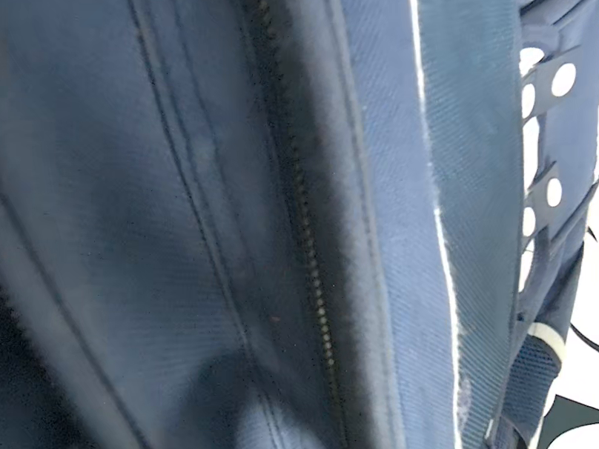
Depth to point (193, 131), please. ~3.1 inches
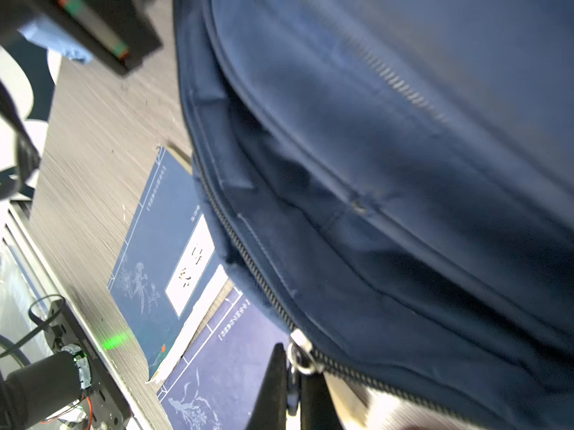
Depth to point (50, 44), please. ~10.9 inches
